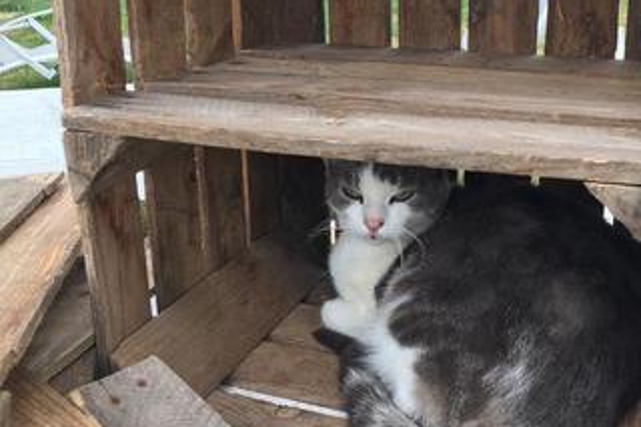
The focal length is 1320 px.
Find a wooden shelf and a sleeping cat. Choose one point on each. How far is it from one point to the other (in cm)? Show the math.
Wooden shelf: pixel (425, 113), depth ≈ 113.8 cm
Sleeping cat: pixel (487, 323), depth ≈ 117.5 cm
Offset in the image plane ≈ 19.5 cm
Depth offset = 117.5 - 113.8 = 3.7 cm
Distance = sqrt(offset in the image plane^2 + depth offset^2) = sqrt(19.5^2 + 3.7^2) = 19.8 cm
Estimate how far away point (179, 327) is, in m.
1.30
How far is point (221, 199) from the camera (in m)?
1.41
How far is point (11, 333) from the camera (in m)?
1.11
